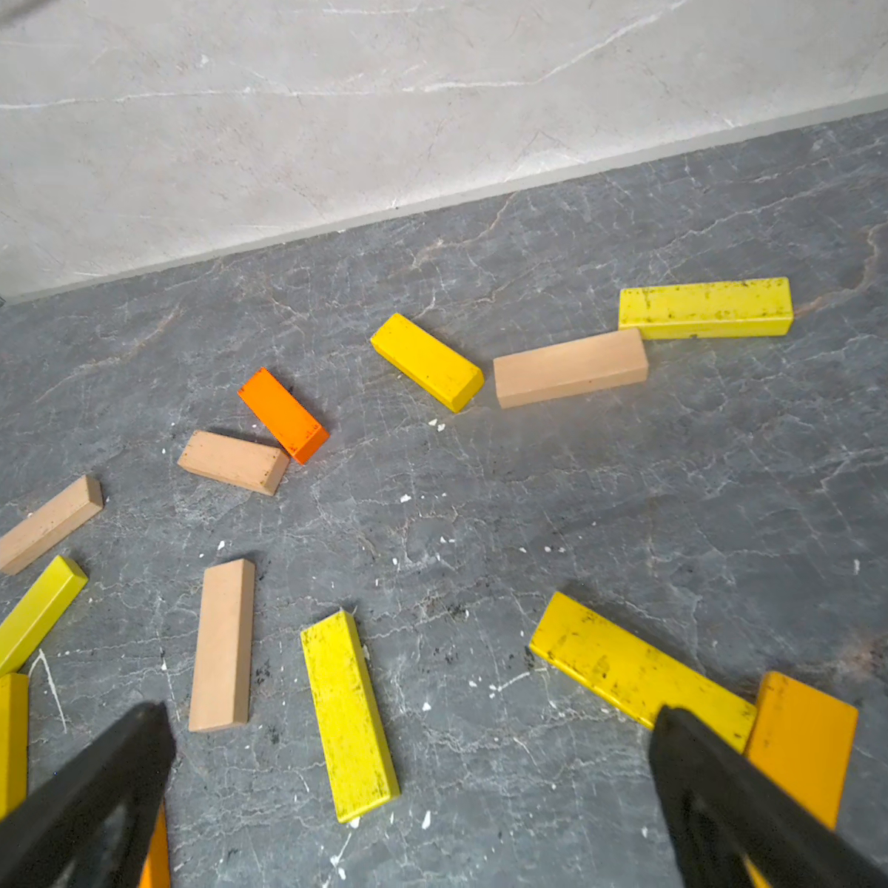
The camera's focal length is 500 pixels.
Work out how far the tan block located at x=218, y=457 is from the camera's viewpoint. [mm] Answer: Close to 370 mm.
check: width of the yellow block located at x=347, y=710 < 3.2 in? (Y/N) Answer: Y
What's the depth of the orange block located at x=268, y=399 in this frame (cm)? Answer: The depth is 38.2 cm.
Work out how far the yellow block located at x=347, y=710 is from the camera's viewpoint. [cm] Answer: Close to 25.8 cm.
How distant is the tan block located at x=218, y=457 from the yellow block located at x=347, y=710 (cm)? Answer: I'd say 19.8 cm.
